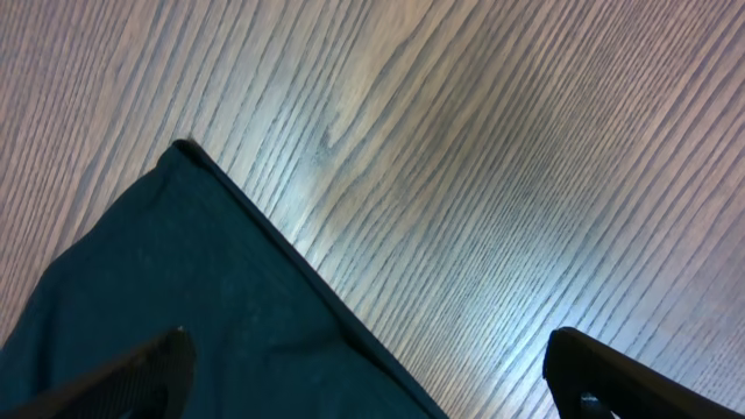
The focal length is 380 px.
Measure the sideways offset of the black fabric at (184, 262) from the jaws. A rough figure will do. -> left: 11cm
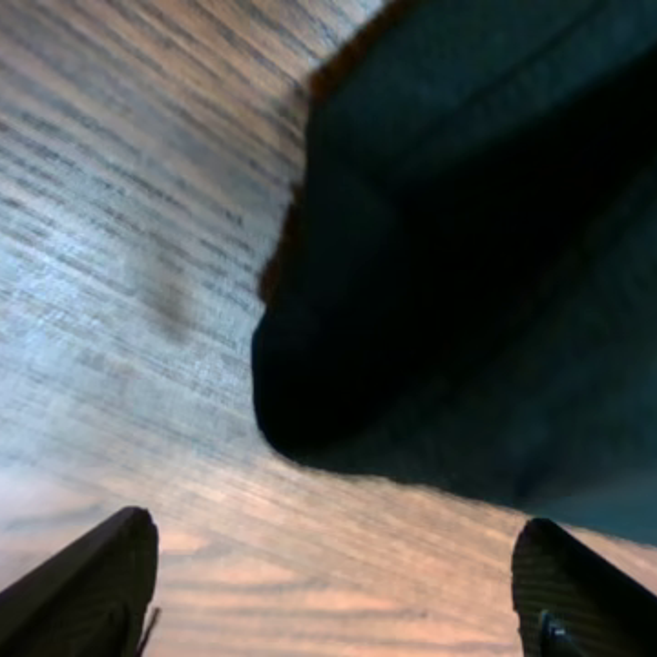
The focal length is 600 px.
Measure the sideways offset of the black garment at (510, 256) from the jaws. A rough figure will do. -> right: 3cm
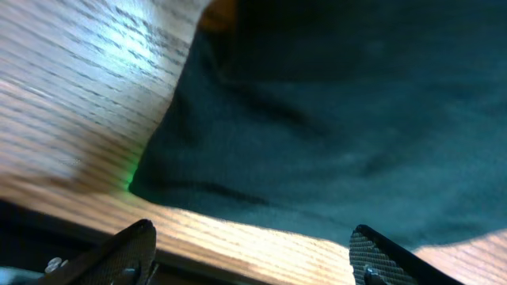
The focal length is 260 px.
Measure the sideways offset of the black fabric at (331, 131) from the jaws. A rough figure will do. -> right: 3cm
